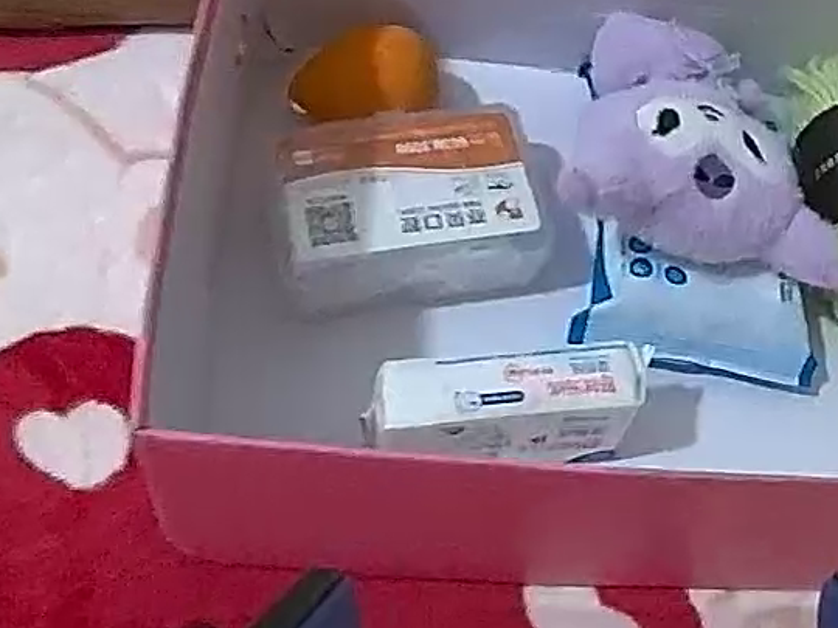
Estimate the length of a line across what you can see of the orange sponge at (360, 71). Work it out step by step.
Physical size ≈ 5.2 cm
Edges: (290, 80), (436, 62)
Apparent size = sqrt((436 - 290)^2 + (80 - 62)^2) = 147 px
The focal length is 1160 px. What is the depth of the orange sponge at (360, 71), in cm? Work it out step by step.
Distance from the camera = focal length * physical size / apparent size = 1160 * 5.2 / 147 = 41.0 cm
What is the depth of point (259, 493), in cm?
27.0
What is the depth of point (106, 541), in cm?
32.4
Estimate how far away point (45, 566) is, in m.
0.316
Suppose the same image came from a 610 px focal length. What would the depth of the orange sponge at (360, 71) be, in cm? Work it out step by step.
Distance from the camera = focal length * physical size / apparent size = 610 * 5.2 / 147 = 21.6 cm
